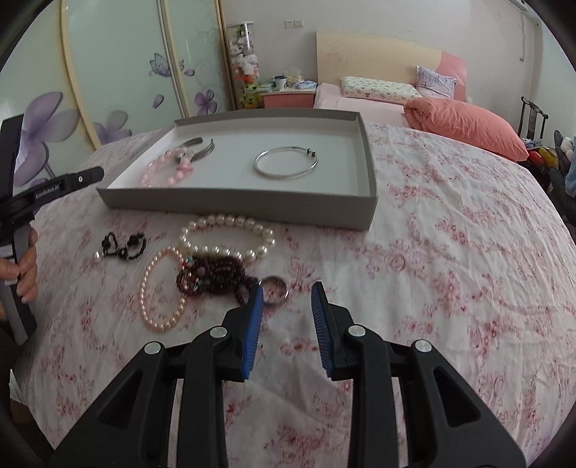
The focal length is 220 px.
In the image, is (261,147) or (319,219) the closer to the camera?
(319,219)

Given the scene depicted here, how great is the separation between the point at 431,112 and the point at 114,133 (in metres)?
1.602

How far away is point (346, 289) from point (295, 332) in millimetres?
44

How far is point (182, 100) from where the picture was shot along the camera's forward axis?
1.279 m

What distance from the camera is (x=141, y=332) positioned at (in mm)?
126

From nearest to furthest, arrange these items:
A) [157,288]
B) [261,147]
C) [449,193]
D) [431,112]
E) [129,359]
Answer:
[129,359] → [157,288] → [449,193] → [261,147] → [431,112]

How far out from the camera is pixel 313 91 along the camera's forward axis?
62.04 inches

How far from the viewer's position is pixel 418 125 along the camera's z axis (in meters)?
0.989

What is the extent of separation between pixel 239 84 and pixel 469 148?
2140 mm

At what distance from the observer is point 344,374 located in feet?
0.210

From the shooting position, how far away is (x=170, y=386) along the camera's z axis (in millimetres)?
55

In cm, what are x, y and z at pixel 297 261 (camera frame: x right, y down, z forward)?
(0.8, 2.0, 16.2)

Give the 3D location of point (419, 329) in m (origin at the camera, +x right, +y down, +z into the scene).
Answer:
(0.086, 0.062, 0.116)

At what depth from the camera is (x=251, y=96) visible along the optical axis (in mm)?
1791

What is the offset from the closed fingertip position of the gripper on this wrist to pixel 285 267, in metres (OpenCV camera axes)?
(-0.003, -0.012, 0.030)

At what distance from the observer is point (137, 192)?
192mm

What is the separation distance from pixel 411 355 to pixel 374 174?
14.3 cm

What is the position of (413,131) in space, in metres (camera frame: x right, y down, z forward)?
(0.223, -0.180, 0.317)

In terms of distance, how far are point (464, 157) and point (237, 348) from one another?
0.398 meters

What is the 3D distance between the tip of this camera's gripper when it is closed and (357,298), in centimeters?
4.6

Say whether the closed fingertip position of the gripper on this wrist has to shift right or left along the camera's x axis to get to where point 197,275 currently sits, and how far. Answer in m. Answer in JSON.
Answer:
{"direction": "left", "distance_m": 0.066}

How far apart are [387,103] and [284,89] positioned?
2.903ft

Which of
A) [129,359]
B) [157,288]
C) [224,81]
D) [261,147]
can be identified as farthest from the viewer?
[224,81]

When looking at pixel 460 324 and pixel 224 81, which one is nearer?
pixel 460 324

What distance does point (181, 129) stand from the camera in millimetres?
349

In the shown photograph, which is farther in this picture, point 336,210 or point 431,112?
point 431,112

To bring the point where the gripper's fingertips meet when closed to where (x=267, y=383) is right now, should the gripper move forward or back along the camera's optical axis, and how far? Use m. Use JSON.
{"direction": "back", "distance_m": 0.024}
